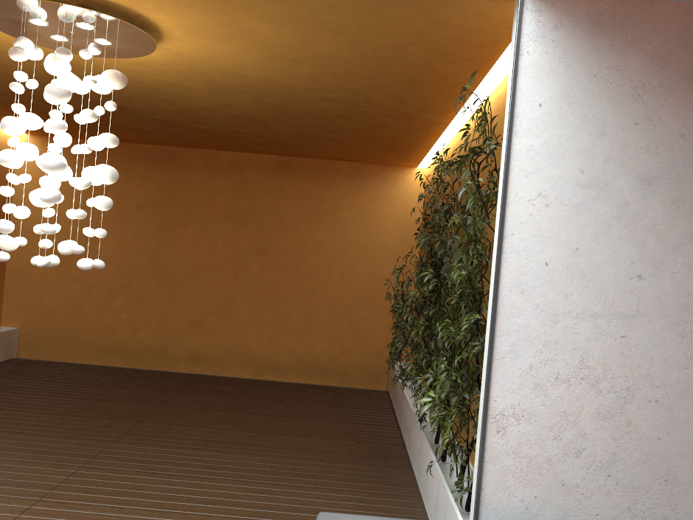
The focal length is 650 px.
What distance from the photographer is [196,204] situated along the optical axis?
8.73 metres

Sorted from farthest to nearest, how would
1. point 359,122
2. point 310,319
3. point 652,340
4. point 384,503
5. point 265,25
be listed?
point 310,319, point 359,122, point 384,503, point 265,25, point 652,340

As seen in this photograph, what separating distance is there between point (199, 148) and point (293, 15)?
539cm

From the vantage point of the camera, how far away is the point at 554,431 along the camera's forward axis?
3.02m

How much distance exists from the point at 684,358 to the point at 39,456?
4418mm

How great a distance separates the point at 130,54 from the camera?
4.36 metres

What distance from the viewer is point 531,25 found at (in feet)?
9.90

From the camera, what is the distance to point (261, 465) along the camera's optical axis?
517 centimetres

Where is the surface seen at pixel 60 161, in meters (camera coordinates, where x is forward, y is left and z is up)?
(3.68, 1.61, 0.55)

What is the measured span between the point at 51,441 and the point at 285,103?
11.2ft

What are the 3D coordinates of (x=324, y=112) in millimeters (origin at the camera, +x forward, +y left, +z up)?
(5914, 197, 1333)

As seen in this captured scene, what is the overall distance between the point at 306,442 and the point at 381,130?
3.07 metres

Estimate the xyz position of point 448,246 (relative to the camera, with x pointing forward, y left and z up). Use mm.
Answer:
(4306, -671, 87)

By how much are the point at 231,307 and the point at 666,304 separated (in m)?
6.48

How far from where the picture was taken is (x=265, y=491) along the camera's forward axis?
460 centimetres

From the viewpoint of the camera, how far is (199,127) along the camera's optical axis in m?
7.17

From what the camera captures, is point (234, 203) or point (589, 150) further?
point (234, 203)

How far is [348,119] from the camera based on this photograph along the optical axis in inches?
242

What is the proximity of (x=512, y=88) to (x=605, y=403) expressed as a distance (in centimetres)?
151

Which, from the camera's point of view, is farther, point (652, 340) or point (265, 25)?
point (265, 25)

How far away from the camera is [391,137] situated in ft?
22.4

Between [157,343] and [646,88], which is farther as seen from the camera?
[157,343]

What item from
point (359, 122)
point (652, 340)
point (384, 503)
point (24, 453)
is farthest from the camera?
point (359, 122)
